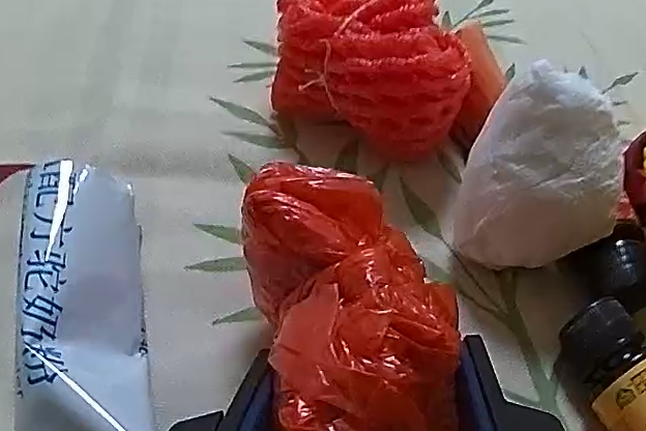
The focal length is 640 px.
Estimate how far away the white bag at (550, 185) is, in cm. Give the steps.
Real span ≈ 5.2 cm
Edge pixels: (520, 268), (590, 80)
Apparent span = sqrt((590 - 520)^2 + (268 - 80)^2) = 201 px
Distance = focal length * real span / apparent span = 640 * 5.2 / 201 = 16.6 cm
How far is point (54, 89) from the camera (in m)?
0.215
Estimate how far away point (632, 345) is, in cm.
14.6
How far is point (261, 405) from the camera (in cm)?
9.7
